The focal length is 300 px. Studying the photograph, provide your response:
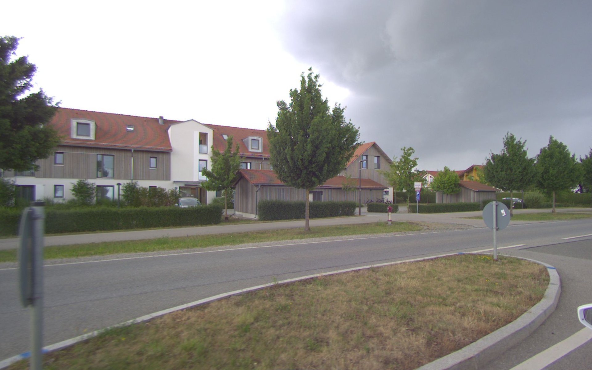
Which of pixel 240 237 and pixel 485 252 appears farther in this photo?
pixel 240 237

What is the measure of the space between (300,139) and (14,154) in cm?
948

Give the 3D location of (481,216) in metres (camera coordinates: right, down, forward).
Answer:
(4.05, 0.62, 6.71)

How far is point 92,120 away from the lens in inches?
1140

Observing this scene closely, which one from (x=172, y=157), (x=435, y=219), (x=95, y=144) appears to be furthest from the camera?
(x=172, y=157)

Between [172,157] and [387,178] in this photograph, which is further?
[387,178]

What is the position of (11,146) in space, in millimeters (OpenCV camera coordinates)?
(-8060, -1105, 8523)

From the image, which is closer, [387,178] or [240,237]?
[240,237]

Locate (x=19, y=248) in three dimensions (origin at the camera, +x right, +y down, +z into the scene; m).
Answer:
(-8.79, 1.87, 9.57)

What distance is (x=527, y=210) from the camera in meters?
27.9

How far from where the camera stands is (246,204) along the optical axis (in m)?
23.1

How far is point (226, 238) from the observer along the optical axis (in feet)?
35.8

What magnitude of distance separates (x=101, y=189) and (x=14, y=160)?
22.7 meters

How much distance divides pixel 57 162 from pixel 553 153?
44.5 meters

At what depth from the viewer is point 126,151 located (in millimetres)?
29808

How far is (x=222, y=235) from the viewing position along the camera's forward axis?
11534mm

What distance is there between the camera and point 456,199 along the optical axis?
3056cm

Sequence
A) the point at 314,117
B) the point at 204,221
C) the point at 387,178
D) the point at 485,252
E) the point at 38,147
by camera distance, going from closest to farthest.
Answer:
the point at 485,252
the point at 38,147
the point at 314,117
the point at 204,221
the point at 387,178

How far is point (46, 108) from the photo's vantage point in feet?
34.0

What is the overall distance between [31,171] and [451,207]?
3871 centimetres

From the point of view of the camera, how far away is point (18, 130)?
8.62 metres

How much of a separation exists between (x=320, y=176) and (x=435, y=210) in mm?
16144

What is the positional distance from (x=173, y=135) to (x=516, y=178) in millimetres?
31749
